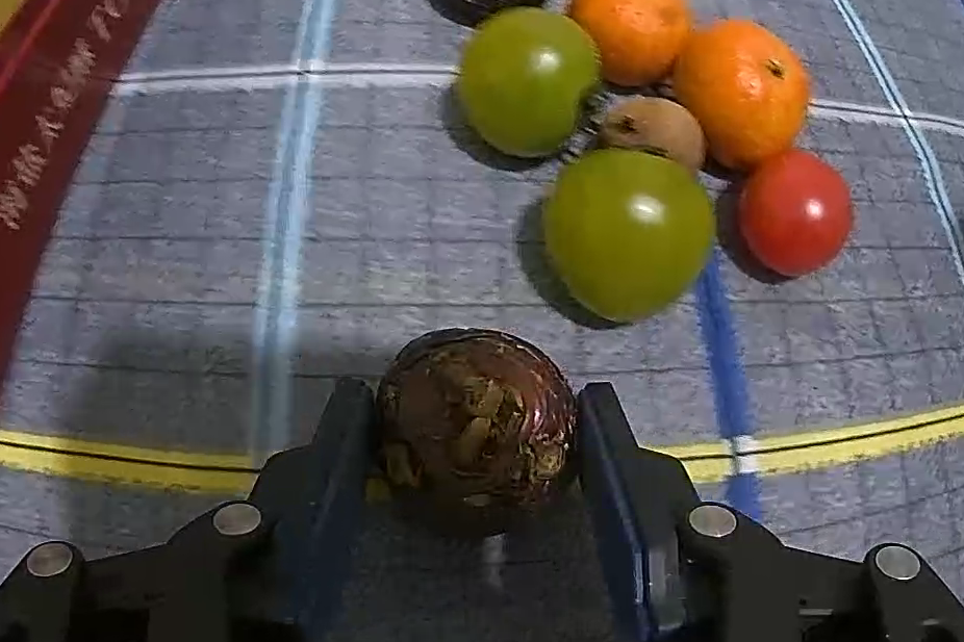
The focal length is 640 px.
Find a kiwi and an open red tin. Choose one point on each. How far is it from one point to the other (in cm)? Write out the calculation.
Kiwi: pixel (650, 131), depth ≈ 14.6 cm
Open red tin: pixel (52, 109), depth ≈ 13.5 cm
Difference across the image ≈ 14.8 cm
Depth difference = 14.6 - 13.5 = 1.1 cm
Distance = sqrt(difference across the image^2 + depth difference^2) = sqrt(14.8^2 + 1.1^2) = 14.8 cm
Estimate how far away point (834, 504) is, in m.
0.125
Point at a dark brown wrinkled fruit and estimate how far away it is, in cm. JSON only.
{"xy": [479, 448], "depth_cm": 10.2}
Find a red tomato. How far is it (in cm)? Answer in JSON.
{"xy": [792, 211], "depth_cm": 13.7}
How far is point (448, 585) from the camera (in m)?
0.112
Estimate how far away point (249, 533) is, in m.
0.071
